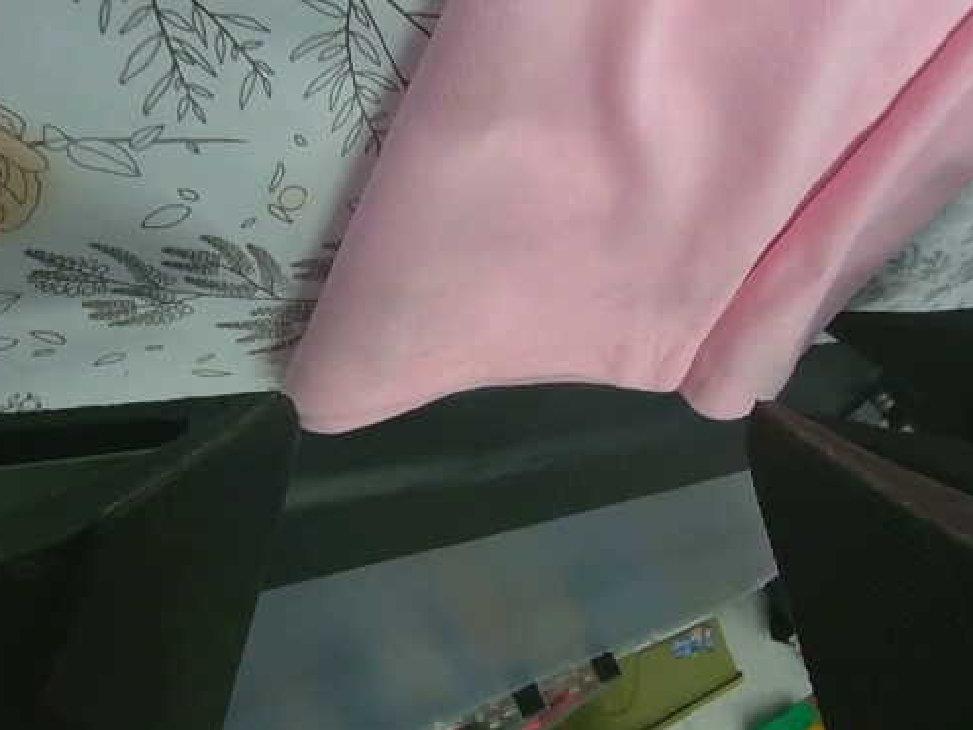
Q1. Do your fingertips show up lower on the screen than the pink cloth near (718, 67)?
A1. yes

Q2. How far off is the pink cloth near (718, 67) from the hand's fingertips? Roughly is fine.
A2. about 10 cm

